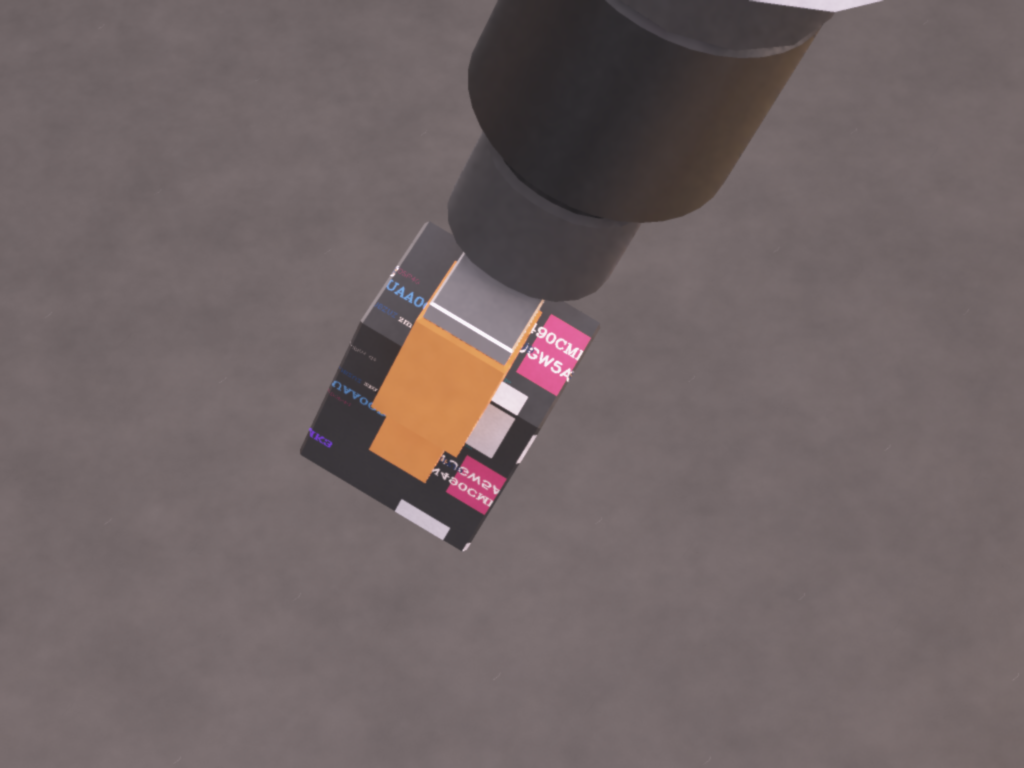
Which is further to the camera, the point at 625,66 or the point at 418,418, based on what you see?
the point at 418,418

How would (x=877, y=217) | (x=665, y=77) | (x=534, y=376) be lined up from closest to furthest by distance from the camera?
(x=665, y=77) < (x=534, y=376) < (x=877, y=217)

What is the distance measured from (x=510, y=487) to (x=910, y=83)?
56.2 cm

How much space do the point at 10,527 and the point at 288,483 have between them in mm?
203

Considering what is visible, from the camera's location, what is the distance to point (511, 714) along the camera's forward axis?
191.6 cm

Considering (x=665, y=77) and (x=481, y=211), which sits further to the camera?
(x=481, y=211)

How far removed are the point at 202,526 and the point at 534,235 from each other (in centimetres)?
142.2

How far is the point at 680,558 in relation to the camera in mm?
2010

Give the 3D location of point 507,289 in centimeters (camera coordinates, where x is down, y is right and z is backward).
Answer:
(-2.2, -0.1, -65.8)

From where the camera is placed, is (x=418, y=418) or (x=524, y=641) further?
(x=524, y=641)

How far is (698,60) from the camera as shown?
0.594 m

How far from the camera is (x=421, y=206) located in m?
2.273

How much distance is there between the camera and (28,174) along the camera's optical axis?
2.309m

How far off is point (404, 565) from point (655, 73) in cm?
142.9

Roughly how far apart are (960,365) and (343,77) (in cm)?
59.6

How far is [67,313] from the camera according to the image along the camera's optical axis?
2195 millimetres

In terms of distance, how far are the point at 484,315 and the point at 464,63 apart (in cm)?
176.5

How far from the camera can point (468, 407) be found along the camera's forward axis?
2.182ft

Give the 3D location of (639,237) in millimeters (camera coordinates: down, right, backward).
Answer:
(-116, 101, -2243)

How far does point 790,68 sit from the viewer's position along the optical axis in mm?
614

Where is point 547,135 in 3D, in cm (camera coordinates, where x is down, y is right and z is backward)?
(-5.5, 0.8, -62.2)

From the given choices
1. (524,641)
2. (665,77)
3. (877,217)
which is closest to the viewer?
(665,77)

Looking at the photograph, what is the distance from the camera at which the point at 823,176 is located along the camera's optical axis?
7.511 feet
